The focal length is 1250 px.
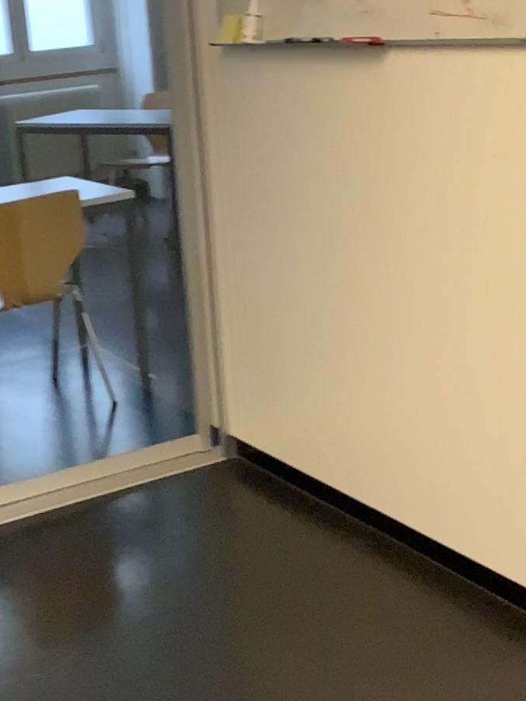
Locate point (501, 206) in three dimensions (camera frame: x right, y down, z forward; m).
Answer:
(0.50, -0.31, 2.70)

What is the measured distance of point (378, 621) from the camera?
294 centimetres

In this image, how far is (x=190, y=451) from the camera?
3.98 meters

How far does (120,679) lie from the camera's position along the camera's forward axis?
2.74 m

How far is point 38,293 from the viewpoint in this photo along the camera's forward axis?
4335mm

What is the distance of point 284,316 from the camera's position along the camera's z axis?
3563 millimetres

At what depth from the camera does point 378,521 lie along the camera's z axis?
336cm

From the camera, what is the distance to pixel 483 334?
284 cm

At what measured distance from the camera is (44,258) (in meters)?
4.26

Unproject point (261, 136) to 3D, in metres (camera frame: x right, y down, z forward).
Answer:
(-0.01, -0.60, 3.48)

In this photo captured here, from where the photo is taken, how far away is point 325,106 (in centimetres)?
317

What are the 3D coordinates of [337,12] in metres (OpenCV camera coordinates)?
(0.18, -0.81, 3.01)
